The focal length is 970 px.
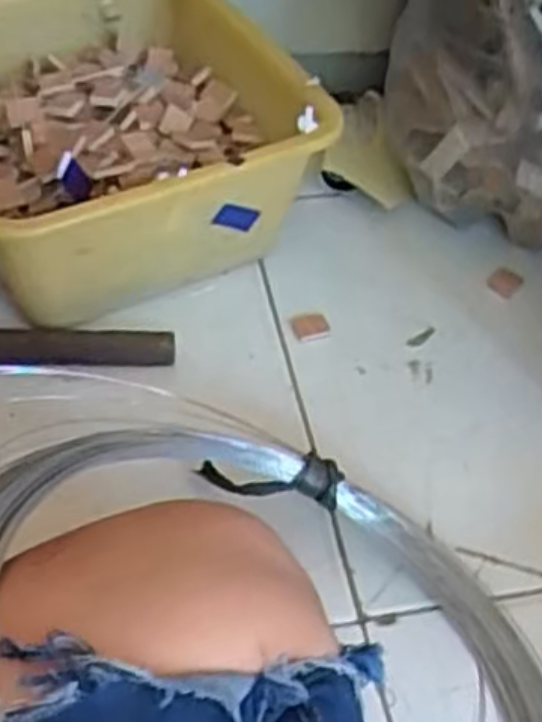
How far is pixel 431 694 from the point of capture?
526 mm

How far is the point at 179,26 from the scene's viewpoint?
830mm

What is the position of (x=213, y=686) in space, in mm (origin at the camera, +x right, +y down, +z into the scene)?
(-22, 124, 357)

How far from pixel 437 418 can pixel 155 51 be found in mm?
387

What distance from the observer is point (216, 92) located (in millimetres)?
786

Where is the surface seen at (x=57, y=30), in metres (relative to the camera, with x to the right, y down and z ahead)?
(-0.165, -0.253, 0.819)

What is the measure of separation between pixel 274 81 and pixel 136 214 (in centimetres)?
18.8

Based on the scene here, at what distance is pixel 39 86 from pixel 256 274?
21.2cm

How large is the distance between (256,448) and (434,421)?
0.577 feet

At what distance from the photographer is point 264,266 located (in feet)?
2.556

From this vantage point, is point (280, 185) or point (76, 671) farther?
point (280, 185)

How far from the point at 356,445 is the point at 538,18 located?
11.85 inches

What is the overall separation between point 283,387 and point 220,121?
0.703 feet

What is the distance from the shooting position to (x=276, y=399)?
0.683 meters

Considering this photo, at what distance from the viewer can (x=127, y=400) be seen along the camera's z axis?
1.889 ft

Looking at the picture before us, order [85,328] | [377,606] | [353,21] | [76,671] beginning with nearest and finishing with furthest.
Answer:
1. [76,671]
2. [377,606]
3. [85,328]
4. [353,21]

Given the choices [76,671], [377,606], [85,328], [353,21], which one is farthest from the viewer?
[353,21]

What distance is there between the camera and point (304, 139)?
682mm

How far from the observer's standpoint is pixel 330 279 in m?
0.775

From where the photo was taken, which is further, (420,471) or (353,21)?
(353,21)

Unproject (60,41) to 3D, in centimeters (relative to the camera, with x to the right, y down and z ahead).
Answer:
(-16.4, -24.6, 82.3)

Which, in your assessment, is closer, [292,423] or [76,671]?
[76,671]

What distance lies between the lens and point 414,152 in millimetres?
793
